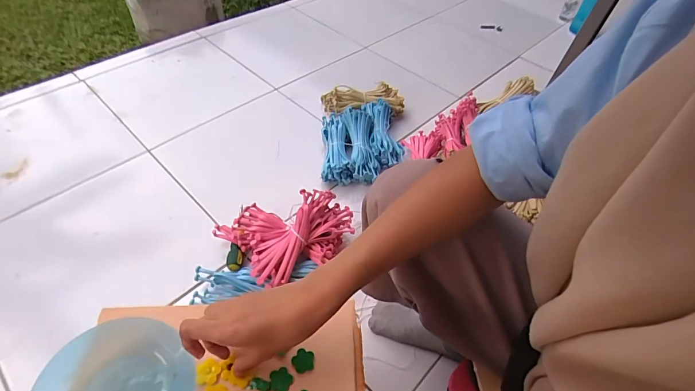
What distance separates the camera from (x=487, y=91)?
1.14m

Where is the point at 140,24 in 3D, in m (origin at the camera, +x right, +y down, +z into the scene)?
(-0.796, -0.659, 1.387)

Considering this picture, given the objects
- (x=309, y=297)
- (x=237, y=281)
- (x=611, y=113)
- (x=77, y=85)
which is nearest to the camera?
(x=611, y=113)

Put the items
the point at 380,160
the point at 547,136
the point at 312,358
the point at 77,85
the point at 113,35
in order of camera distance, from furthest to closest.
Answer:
the point at 113,35, the point at 77,85, the point at 380,160, the point at 312,358, the point at 547,136

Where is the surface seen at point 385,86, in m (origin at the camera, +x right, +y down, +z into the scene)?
(0.103, -0.293, 0.971)

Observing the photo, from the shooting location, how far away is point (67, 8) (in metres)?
1.70

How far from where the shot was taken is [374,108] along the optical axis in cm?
93.1

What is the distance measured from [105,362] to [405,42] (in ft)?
4.13

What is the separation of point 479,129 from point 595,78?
3.63 inches

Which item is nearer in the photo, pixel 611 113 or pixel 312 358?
pixel 611 113

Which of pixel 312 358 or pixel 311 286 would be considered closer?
pixel 311 286

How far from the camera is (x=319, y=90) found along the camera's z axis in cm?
112.9

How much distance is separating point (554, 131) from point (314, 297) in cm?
23.1

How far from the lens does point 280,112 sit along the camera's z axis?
101.1cm

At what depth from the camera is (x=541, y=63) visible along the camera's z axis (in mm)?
1223

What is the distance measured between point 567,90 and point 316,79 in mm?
947

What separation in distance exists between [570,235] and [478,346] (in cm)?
26.4

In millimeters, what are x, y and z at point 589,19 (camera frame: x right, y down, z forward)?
(519, -377, 772)

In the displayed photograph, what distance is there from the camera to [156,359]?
1.177 feet

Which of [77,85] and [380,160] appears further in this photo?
[77,85]

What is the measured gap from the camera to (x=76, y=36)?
1616 mm

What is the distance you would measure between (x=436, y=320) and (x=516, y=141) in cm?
23.5

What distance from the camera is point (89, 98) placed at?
949 mm
